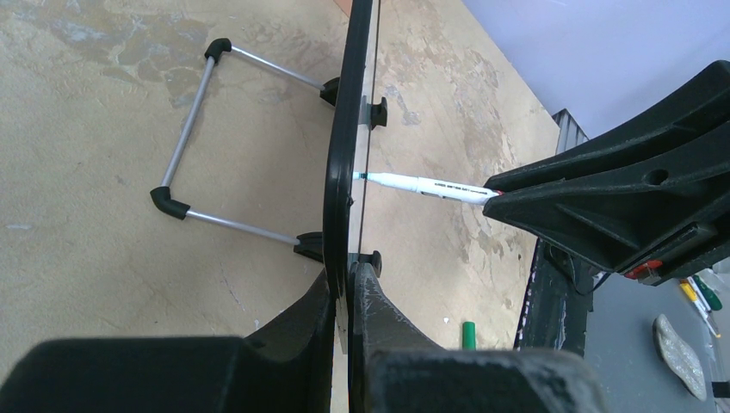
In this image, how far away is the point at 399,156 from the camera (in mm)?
397

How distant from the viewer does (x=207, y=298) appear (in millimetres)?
236

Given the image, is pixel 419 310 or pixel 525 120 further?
pixel 525 120

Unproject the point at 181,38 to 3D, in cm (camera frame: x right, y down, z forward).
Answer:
(-15.0, -13.6, 29.0)

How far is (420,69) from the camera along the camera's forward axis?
19.04 inches

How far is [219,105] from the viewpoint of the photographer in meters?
0.289

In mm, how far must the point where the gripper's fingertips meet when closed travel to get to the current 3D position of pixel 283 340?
72

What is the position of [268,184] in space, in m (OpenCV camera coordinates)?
(-0.081, -0.020, 0.291)

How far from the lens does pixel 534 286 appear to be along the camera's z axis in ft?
1.501

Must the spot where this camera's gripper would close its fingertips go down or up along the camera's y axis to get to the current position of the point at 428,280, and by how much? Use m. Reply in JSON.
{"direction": "down", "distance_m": 0.042}

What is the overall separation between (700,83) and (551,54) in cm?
59.8

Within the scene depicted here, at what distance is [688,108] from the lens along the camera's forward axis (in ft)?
0.555

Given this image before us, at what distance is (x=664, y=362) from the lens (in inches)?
23.58

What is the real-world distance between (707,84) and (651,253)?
0.082 meters

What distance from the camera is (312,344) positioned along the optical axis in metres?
0.075

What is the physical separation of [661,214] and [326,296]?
0.171m

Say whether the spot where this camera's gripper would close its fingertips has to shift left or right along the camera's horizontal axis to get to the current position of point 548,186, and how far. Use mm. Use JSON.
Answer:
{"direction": "right", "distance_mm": 101}

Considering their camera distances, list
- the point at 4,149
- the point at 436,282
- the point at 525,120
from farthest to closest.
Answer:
1. the point at 525,120
2. the point at 436,282
3. the point at 4,149

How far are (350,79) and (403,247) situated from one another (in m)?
0.266

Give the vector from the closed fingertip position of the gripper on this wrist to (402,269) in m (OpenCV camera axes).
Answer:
(0.037, 0.030, 0.194)

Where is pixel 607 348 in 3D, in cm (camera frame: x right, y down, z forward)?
(32.8, 19.1, 50.8)

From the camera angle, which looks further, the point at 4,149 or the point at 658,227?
the point at 4,149

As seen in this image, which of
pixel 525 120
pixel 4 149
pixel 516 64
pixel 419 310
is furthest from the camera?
pixel 516 64

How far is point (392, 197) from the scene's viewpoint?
1.209 feet

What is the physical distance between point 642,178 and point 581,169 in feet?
0.108

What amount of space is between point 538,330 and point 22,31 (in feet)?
1.708

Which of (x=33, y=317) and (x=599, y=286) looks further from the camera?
(x=599, y=286)
